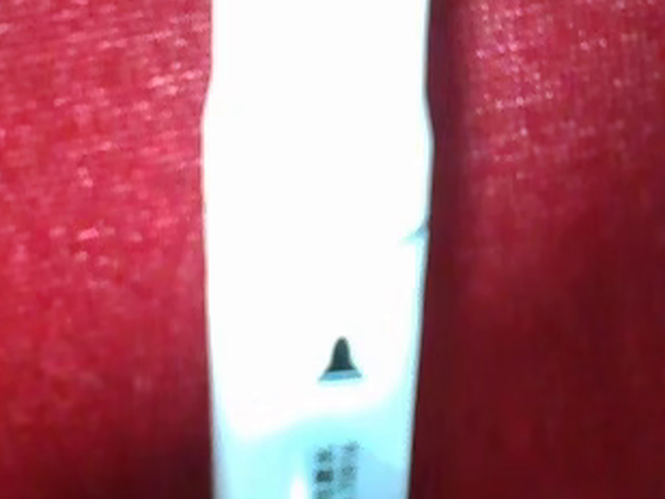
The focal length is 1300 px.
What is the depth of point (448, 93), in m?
0.104
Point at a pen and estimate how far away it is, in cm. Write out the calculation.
Location: (323, 203)
Opposite edges: (208, 285), (423, 289)
Apparent size = sqrt((423 - 208)^2 + (289 - 285)^2) = 215 px
True size: about 1.6 cm
Distance = focal length * true size / apparent size = 1300 * 1.6 / 215 = 9.7 cm
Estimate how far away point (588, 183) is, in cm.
10.8
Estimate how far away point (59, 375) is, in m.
0.113
